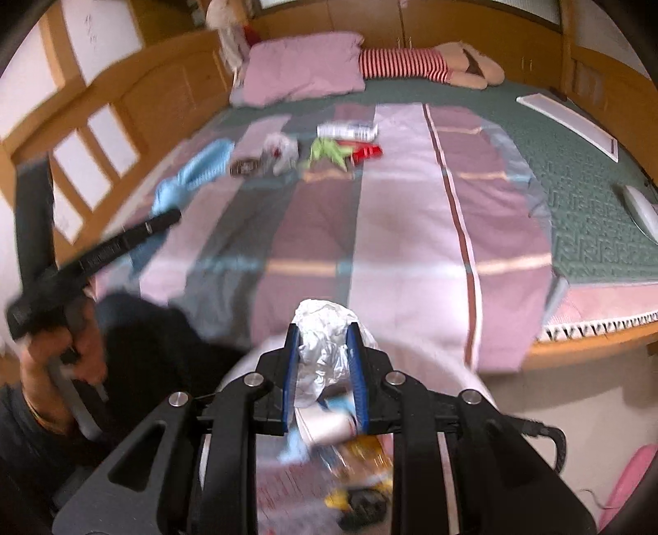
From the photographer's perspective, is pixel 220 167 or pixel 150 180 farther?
pixel 150 180

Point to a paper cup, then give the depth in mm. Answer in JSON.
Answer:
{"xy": [329, 426], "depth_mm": 232}

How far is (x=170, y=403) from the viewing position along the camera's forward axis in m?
0.06

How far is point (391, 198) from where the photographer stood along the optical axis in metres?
0.38

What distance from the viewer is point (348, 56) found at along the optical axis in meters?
0.77

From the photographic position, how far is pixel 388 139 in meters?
0.49

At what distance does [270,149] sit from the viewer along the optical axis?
493mm

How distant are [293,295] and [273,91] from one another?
890 millimetres

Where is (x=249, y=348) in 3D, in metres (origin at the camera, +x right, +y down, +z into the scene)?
(-0.099, 0.105, 0.305)

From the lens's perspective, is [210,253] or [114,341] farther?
[210,253]

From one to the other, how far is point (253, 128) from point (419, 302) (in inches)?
28.50

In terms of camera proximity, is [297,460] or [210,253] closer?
[297,460]

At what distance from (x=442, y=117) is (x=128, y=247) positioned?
0.71 metres

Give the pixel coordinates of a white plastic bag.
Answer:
(321, 354)

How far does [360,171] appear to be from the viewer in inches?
17.18

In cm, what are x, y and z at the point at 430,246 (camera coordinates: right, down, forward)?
(13.8, -2.8, 31.2)

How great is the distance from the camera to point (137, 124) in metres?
0.54

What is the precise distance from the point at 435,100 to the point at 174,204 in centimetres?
82.5

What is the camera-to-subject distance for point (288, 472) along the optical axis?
0.769 ft

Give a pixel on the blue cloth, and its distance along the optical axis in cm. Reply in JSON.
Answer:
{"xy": [198, 173], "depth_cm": 21.6}
